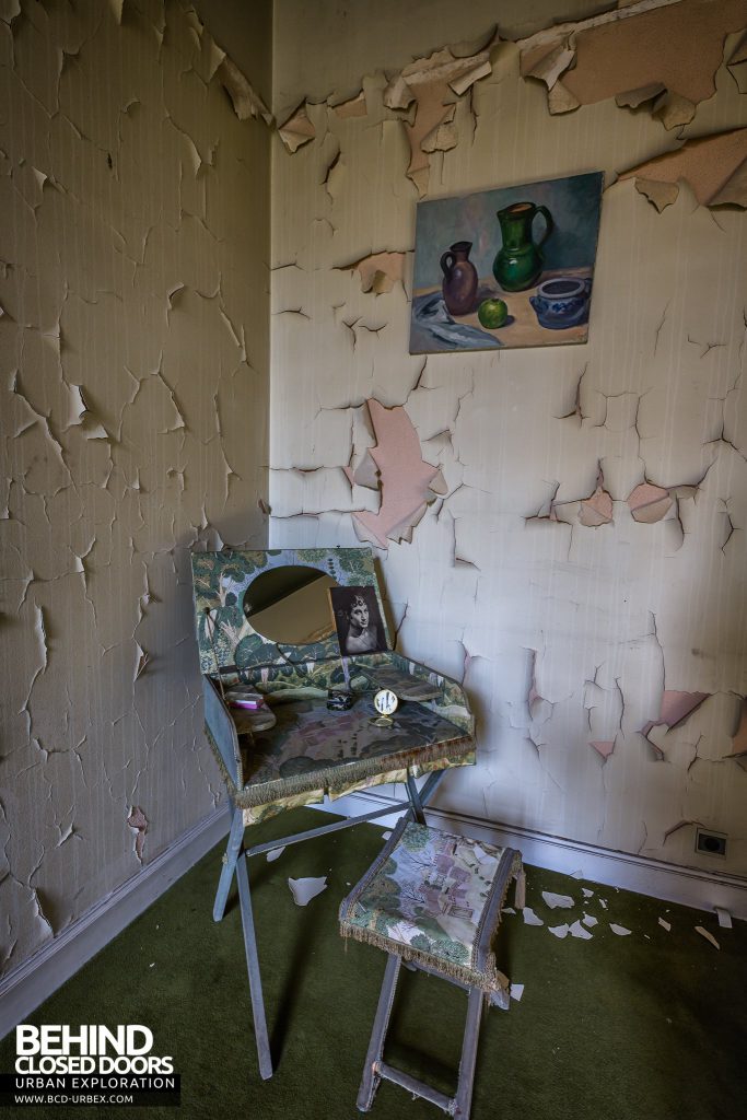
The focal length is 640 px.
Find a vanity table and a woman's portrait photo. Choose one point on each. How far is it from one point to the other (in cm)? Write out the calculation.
Vanity table: pixel (299, 709), depth ≈ 129.3 cm
Woman's portrait photo: pixel (358, 620), depth ≈ 140.6 cm
Offset across the image ≈ 20.3 cm
Depth offset = 140.6 - 129.3 = 11.3 cm
Straight-line distance = sqrt(offset across the image^2 + depth offset^2) = sqrt(20.3^2 + 11.3^2) = 23.2 cm
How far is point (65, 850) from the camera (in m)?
1.143
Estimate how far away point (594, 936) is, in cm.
127.9
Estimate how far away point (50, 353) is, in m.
1.055
